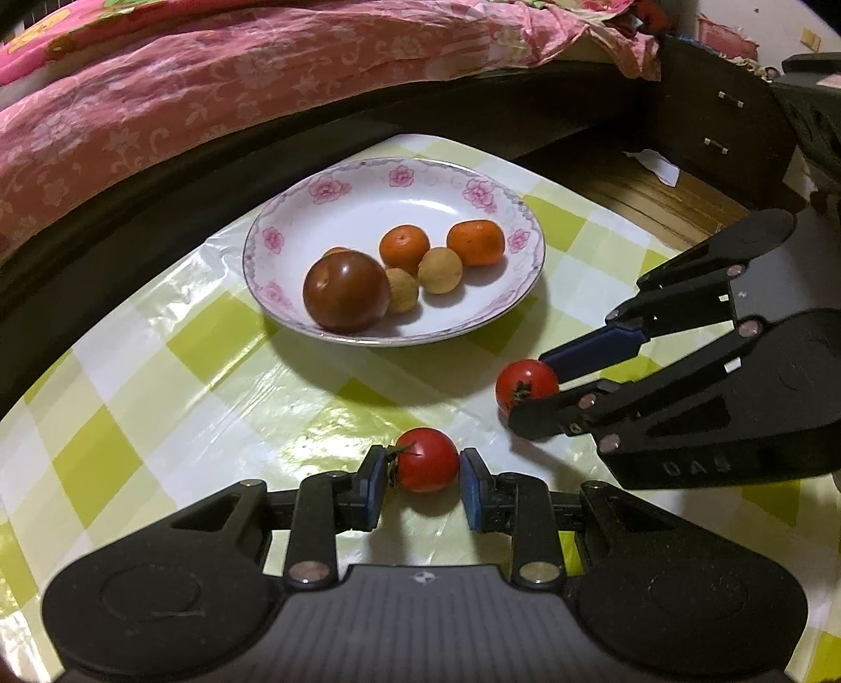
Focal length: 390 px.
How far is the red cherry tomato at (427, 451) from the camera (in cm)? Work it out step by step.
Real size ≈ 2.6 cm
Edges: (427, 427), (428, 492)
Size in the image = sqrt((428 - 427)^2 + (492 - 427)^2) = 65 px
Distance from the camera = focal length * real size / size in the image = 390 * 2.6 / 65 = 15.6 cm
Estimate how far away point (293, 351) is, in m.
0.21
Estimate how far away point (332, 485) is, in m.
0.11
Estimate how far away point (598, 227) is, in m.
0.28
